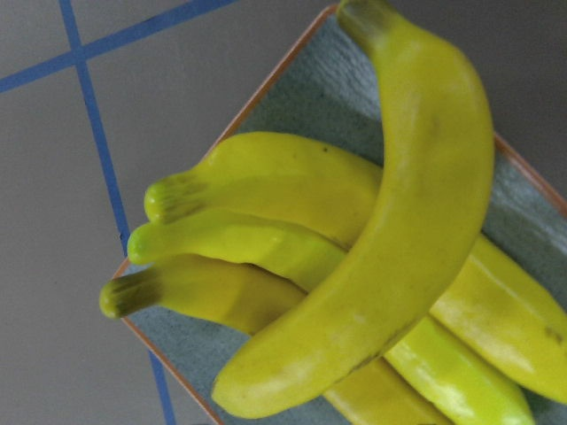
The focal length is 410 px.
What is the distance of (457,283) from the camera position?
17.0 cm

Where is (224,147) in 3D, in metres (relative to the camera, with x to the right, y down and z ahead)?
(-0.026, -0.029, 0.178)

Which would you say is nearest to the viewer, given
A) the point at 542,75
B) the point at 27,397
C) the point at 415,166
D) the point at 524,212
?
the point at 415,166

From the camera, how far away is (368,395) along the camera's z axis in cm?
19.8

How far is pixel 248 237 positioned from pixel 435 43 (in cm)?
10.7

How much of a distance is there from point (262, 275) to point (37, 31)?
0.264m

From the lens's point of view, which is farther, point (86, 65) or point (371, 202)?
point (86, 65)

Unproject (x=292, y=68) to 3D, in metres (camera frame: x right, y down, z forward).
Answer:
(0.004, -0.068, 0.191)

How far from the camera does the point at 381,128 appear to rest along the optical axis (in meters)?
0.187

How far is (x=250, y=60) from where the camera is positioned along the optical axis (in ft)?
0.850

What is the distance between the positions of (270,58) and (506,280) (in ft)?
0.593

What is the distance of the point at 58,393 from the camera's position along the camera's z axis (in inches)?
14.71

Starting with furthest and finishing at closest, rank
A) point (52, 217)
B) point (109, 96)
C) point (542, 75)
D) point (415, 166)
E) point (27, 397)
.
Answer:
point (27, 397)
point (52, 217)
point (109, 96)
point (542, 75)
point (415, 166)

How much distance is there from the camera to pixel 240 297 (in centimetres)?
19.7

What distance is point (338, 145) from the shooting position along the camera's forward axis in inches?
7.76

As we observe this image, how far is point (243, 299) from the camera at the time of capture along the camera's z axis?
0.646ft

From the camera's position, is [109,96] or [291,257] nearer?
[291,257]

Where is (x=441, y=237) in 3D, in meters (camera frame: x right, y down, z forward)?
(0.054, 0.008, 0.141)

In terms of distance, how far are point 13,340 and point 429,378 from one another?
1.230ft

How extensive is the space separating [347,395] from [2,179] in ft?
1.079

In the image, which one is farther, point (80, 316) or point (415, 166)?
point (80, 316)

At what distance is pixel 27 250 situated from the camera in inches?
13.89

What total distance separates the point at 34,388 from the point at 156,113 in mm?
290
